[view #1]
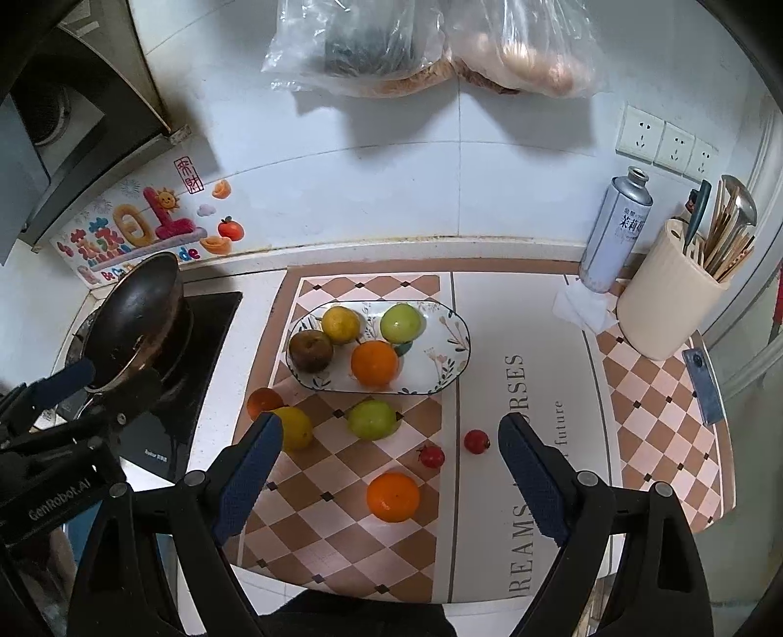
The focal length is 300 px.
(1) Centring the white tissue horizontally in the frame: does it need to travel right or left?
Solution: left
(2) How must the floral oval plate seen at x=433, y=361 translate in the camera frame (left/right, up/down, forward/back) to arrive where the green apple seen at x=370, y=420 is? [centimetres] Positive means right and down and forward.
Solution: [-8.6, 6.5, -7.9]
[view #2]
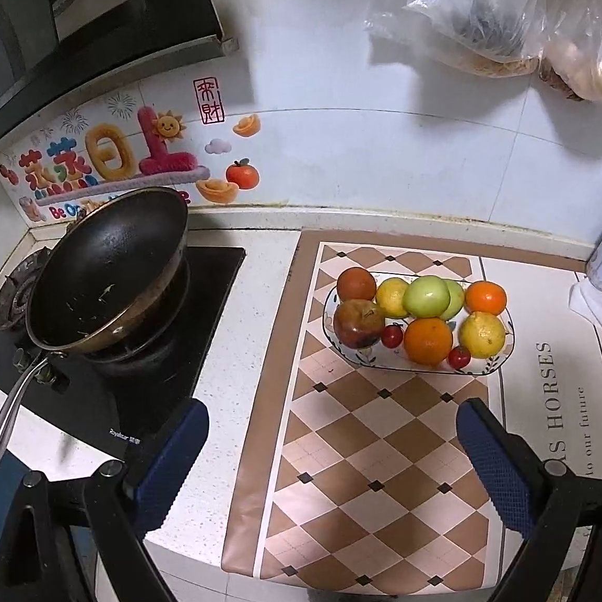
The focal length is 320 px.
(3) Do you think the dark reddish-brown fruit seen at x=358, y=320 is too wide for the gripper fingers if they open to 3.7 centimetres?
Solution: Yes.
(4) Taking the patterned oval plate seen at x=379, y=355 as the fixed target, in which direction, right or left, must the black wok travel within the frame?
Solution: right
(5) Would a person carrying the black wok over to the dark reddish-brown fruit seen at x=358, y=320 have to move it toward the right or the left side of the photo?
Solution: right
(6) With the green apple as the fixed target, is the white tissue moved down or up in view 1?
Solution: down
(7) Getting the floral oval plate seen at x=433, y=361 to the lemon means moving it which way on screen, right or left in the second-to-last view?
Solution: left
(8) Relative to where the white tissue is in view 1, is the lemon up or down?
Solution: down
